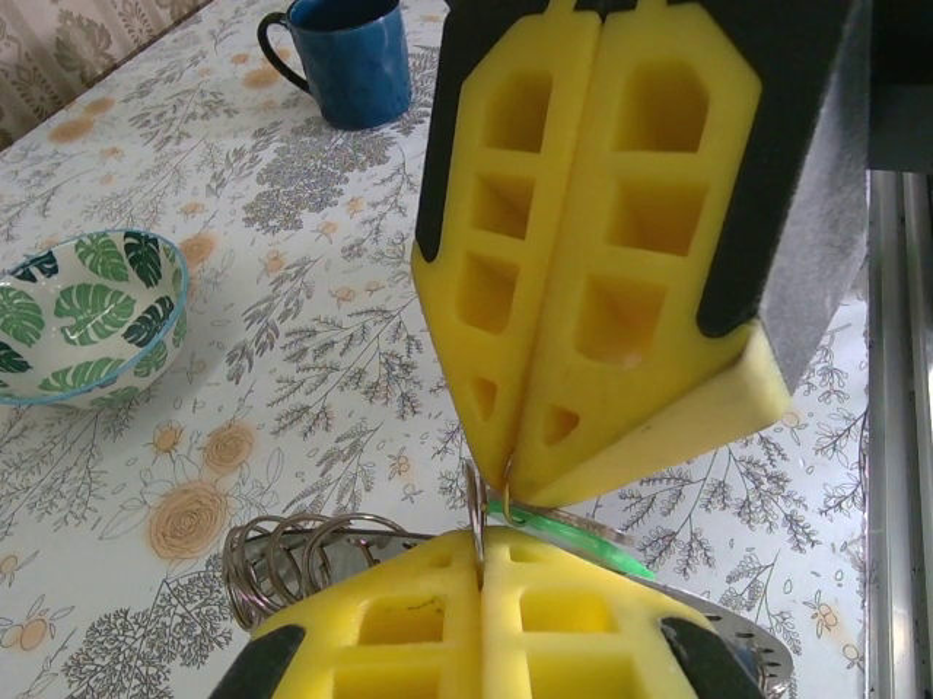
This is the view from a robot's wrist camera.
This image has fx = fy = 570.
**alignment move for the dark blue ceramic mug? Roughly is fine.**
Left 92 mm, up 94 mm

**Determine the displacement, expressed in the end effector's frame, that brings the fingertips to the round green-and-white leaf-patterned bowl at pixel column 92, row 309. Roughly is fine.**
Left 241 mm, down 59 mm, forward 259 mm

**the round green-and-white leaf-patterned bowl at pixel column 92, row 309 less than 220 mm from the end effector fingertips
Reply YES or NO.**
NO

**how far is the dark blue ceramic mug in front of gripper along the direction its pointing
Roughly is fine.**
Roughly 405 mm

